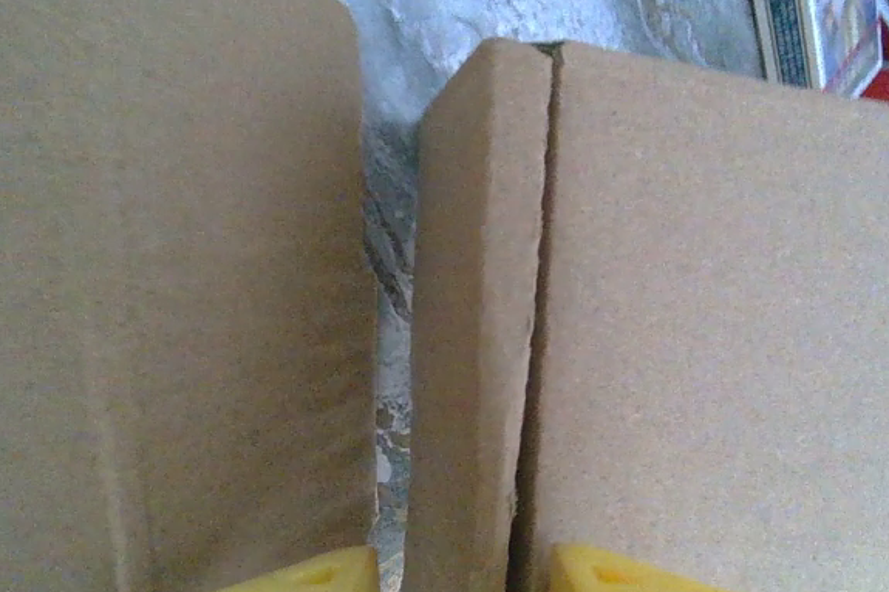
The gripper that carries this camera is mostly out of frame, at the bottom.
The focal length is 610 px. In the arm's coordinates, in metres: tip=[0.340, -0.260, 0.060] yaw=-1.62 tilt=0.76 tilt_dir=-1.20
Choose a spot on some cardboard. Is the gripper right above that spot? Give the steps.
Cardboard: pixel (161, 342)
Where the gripper would land: (461, 578)
Error right in the image ≈ -0.030 m
Error up in the image ≈ 0.035 m
Image right, in the arm's axes = (cos(yaw), sin(yaw)) = (cos(-1.62), sin(-1.62)) = (-0.049, -0.999)
Image up, in the arm's axes = (-sin(yaw), cos(yaw)) = (0.999, -0.049)
Move = error right × image right + error up × image up = -0.030 × (-0.049, -0.999) + 0.035 × (0.999, -0.049) = (0.036, 0.028) m
Goal = tip + move = (0.340, -0.260) + (0.036, 0.028) = (0.376, -0.232) m
Distance to move = √(0.036² + 0.028²) = 0.046 m
Lined up (within 0.02 m)? 0.046 ≥ 0.02, so no
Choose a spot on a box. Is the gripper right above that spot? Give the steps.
Box: pixel (677, 330)
Where the gripper would land: (461, 578)
Error right in the image ≈ 0.032 m
Error up in the image ≈ 0.037 m
Image right, in the arm's axes = (cos(yaw), sin(yaw)) = (cos(-1.62), sin(-1.62)) = (-0.049, -0.999)
Image up, in the arm's axes = (-sin(yaw), cos(yaw)) = (0.999, -0.049)
Move = error right × image right + error up × image up = 0.032 × (-0.049, -0.999) + 0.037 × (0.999, -0.049) = (0.035, -0.034) m
Goal = tip + move = (0.340, -0.260) + (0.035, -0.034) = (0.375, -0.294) m
Distance to move = √(0.035² + (-0.034)²) = 0.049 m
Lined up (within 0.02 m)? 0.049 ≥ 0.02, so no
